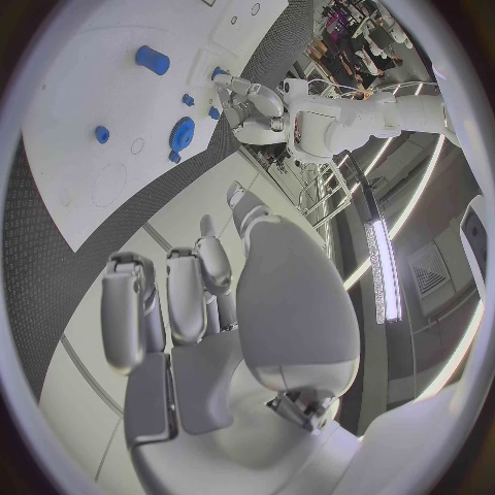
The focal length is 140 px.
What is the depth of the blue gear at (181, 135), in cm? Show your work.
True size ≈ 5.9 cm
Opposite edges: (176, 152), (187, 117)
Apparent size = √((187 − 176)² + (152 − 117)²) = 37 px
Depth = focal length × true size / apparent size = 140 × 5.9 / 37 = 22.3 cm
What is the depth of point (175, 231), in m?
1.072
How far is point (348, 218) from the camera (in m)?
2.572
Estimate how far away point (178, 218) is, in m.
1.077
